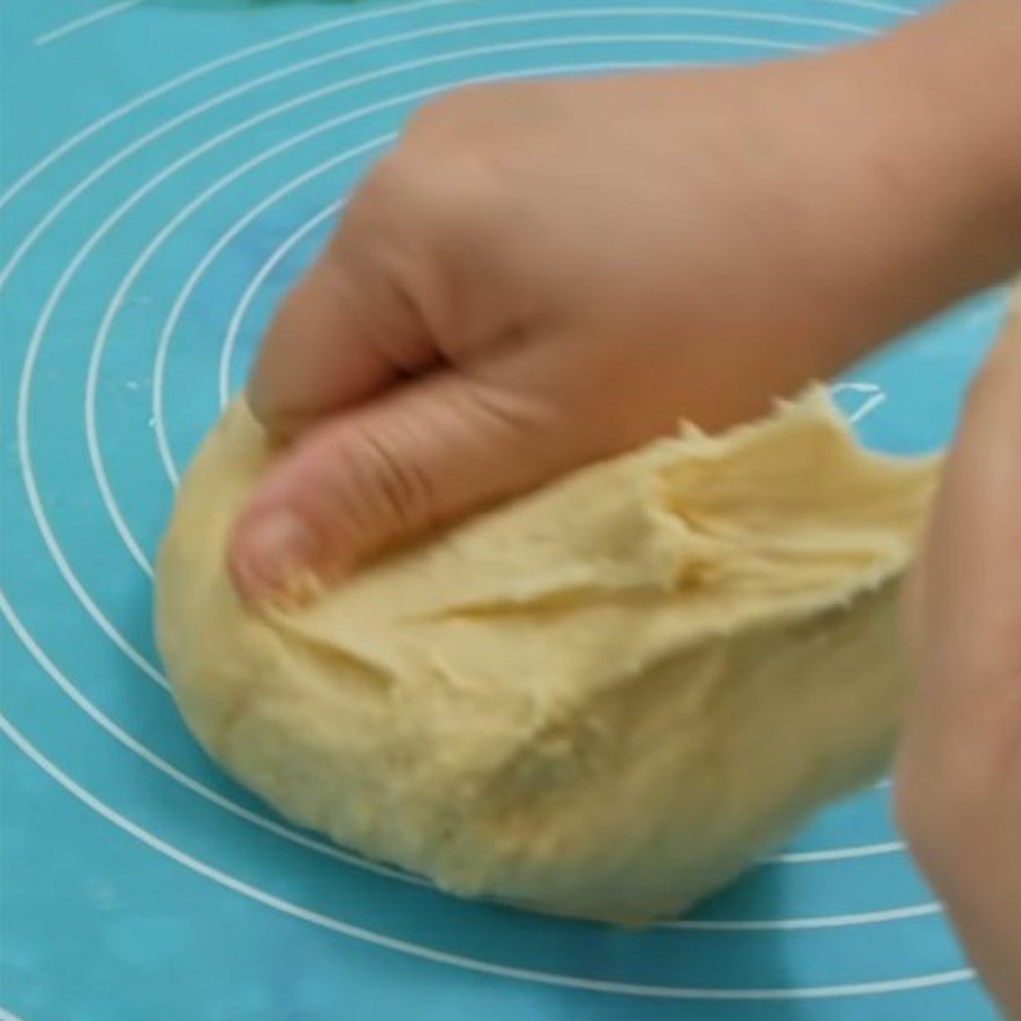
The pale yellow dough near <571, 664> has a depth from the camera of 55.8 centimeters.
